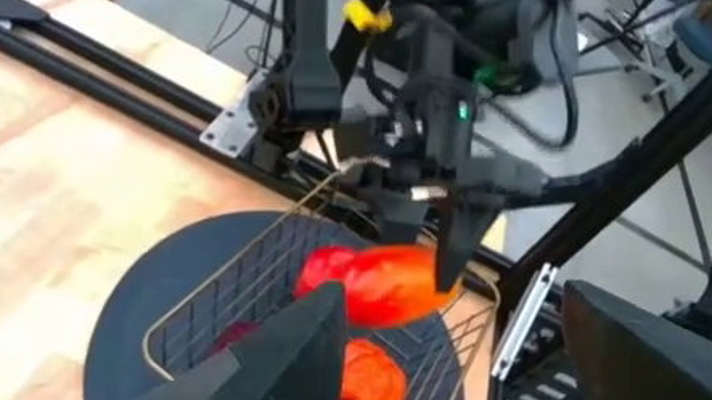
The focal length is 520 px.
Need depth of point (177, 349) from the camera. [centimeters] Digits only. 49.9
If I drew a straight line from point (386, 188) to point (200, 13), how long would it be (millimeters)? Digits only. 2066
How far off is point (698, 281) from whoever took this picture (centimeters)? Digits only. 244.1
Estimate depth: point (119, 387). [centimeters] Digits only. 46.0
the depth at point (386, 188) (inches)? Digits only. 16.8
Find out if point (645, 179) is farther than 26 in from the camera No.
